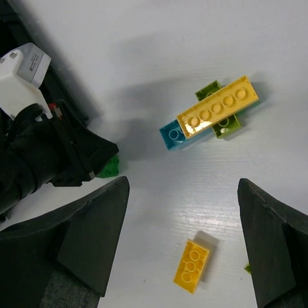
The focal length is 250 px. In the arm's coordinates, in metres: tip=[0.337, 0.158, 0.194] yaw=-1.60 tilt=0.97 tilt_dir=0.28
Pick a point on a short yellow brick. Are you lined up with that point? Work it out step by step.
Short yellow brick: at (191, 263)
Going straight down, the gripper lands at: (247, 171)
Gap right in the image ≈ -0.067 m
Gap up in the image ≈ -0.118 m
Image right, in the arm's axes = (cos(yaw), sin(yaw)) = (cos(-1.60), sin(-1.60)) = (-0.029, -1.000)
Image up, in the arm's axes = (-sin(yaw), cos(yaw)) = (1.000, -0.029)
Move = gap right · image right + gap up · image up = -0.067 · (-0.029, -1.000) + (-0.118) · (1.000, -0.029) = (-0.116, 0.070) m
Goal = tip + move = (0.337, 0.158) + (-0.116, 0.070) = (0.221, 0.228) m
Length of the move = √((-0.116)² + 0.070²) = 0.135 m
Lined up (within 0.02 m)? 0.135 ≥ 0.02, so no
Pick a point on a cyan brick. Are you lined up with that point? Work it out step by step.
Cyan brick: at (172, 136)
Going straight down, the gripper lands at: (247, 171)
Gap right in the image ≈ -0.091 m
Gap up in the image ≈ 0.045 m
Image right, in the arm's axes = (cos(yaw), sin(yaw)) = (cos(-1.60), sin(-1.60)) = (-0.029, -1.000)
Image up, in the arm's axes = (-sin(yaw), cos(yaw)) = (1.000, -0.029)
Move = gap right · image right + gap up · image up = -0.091 · (-0.029, -1.000) + 0.045 · (1.000, -0.029) = (0.048, 0.090) m
Goal = tip + move = (0.337, 0.158) + (0.048, 0.090) = (0.385, 0.248) m
Length of the move = √(0.048² + 0.090²) = 0.102 m
Lined up (within 0.02 m)? 0.102 ≥ 0.02, so no
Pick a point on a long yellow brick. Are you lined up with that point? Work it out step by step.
Long yellow brick: at (218, 109)
Going straight down, the gripper lands at: (247, 171)
Gap right in the image ≈ -0.026 m
Gap up in the image ≈ 0.074 m
Image right, in the arm's axes = (cos(yaw), sin(yaw)) = (cos(-1.60), sin(-1.60)) = (-0.029, -1.000)
Image up, in the arm's axes = (-sin(yaw), cos(yaw)) = (1.000, -0.029)
Move = gap right · image right + gap up · image up = -0.026 · (-0.029, -1.000) + 0.074 · (1.000, -0.029) = (0.075, 0.024) m
Goal = tip + move = (0.337, 0.158) + (0.075, 0.024) = (0.412, 0.182) m
Length of the move = √(0.075² + 0.024²) = 0.079 m
Lined up (within 0.02 m)? 0.079 ≥ 0.02, so no
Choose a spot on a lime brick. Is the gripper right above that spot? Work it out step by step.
Lime brick: at (226, 127)
Going straight down, the gripper lands at: (247, 171)
Gap right in the image ≈ -0.021 m
Gap up in the image ≈ 0.054 m
Image right, in the arm's axes = (cos(yaw), sin(yaw)) = (cos(-1.60), sin(-1.60)) = (-0.029, -1.000)
Image up, in the arm's axes = (-sin(yaw), cos(yaw)) = (1.000, -0.029)
Move = gap right · image right + gap up · image up = -0.021 · (-0.029, -1.000) + 0.054 · (1.000, -0.029) = (0.055, 0.019) m
Goal = tip + move = (0.337, 0.158) + (0.055, 0.019) = (0.392, 0.177) m
Length of the move = √(0.055² + 0.019²) = 0.058 m
Lined up (within 0.02 m)? 0.058 ≥ 0.02, so no
